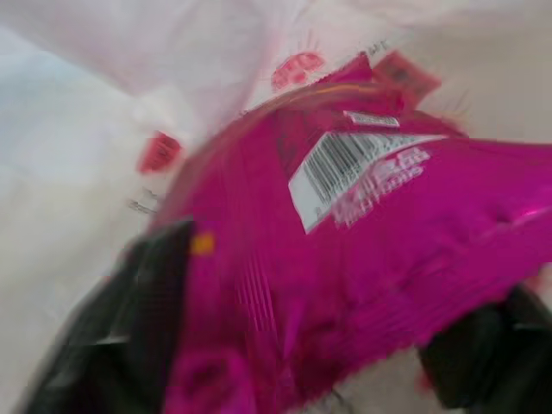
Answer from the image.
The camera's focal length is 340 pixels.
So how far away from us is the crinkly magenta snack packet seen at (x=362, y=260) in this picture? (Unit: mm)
Estimated at 72 mm.

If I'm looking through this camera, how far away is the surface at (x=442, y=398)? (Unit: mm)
Roughly 72 mm.

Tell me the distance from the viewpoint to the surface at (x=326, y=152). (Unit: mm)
About 102 mm from the camera.

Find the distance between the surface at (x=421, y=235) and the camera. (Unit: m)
Depth: 0.07 m.

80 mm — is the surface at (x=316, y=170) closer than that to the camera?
No.

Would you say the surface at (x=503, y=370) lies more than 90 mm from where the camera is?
No.

